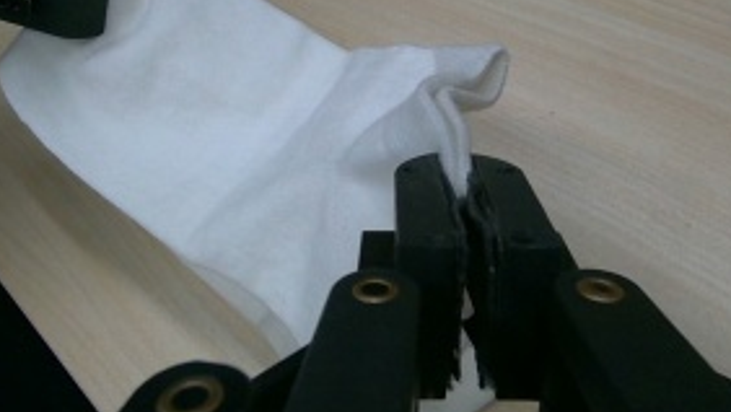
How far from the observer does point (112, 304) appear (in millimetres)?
203

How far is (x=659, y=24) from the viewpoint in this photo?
0.612 feet

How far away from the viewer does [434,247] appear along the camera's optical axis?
73mm

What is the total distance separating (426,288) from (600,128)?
0.13 meters

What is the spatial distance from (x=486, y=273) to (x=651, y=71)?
141 millimetres

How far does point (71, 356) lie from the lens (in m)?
0.20

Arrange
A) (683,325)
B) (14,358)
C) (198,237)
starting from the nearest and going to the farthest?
(683,325), (198,237), (14,358)

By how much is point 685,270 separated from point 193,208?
143 mm

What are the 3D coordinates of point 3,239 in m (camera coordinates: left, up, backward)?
(0.142, -0.013, -0.233)

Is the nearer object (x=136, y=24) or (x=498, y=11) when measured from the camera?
(x=136, y=24)

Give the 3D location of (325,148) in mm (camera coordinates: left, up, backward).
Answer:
(10, 15, -145)

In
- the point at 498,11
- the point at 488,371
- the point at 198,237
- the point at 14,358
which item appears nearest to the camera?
the point at 488,371

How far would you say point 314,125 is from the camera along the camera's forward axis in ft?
0.53

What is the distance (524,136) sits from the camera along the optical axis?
18.3 centimetres

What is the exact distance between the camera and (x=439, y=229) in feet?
0.25

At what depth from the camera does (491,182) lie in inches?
3.43

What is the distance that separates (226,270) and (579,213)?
103mm

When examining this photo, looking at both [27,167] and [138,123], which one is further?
[27,167]

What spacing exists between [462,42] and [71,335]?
17.4 centimetres

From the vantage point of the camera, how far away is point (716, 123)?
166 millimetres

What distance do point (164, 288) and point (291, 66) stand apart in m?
0.09

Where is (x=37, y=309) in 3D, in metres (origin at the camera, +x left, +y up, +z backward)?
(0.117, -0.037, -0.213)
